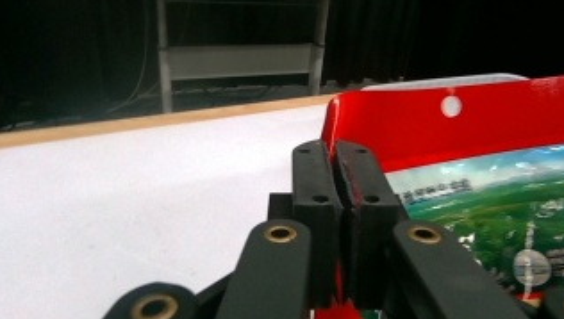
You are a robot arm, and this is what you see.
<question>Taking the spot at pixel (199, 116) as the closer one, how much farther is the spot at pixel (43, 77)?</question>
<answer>107.6 cm.</answer>
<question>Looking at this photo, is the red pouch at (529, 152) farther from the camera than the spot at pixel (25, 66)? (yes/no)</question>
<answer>No.</answer>
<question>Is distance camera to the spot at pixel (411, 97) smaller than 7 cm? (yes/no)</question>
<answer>No.</answer>
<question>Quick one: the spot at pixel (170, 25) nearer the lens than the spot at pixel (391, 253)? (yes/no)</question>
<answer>No.</answer>
